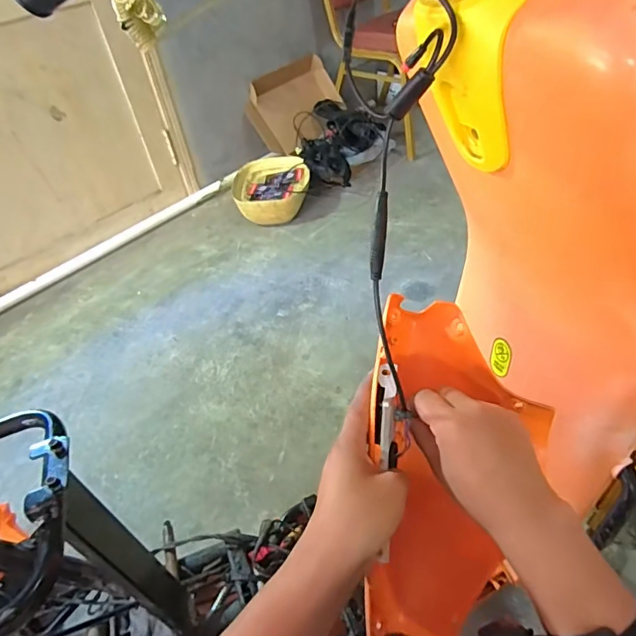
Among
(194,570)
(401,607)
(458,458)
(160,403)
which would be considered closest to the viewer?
(458,458)

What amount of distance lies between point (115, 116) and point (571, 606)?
5.544ft

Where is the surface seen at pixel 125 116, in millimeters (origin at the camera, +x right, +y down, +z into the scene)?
(-621, -652, 1555)

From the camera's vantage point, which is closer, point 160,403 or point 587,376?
point 587,376

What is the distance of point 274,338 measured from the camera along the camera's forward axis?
129.6 cm

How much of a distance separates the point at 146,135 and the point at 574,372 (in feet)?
5.173

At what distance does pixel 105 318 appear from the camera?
4.678 feet

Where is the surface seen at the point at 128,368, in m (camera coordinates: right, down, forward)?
(-0.499, 0.133, 1.277)

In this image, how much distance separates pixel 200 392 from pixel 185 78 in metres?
1.138

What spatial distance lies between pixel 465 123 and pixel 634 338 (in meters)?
0.239

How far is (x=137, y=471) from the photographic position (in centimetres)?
106.9

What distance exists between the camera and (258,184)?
1.789m

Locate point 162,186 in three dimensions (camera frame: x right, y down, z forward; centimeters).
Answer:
(-56.3, -47.7, 174.2)

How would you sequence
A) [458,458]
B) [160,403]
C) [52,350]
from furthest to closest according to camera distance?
[52,350] → [160,403] → [458,458]

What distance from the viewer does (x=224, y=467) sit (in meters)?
1.040

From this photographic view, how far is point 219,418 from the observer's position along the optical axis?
3.692ft

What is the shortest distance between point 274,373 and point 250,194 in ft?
2.624

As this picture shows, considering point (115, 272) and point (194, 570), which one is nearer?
point (194, 570)

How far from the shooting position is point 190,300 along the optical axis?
57.11 inches

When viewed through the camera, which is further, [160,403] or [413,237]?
[413,237]

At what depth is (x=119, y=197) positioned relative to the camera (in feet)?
5.427

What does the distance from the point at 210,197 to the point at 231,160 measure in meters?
0.181

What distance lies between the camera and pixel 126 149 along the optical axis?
1.605 meters
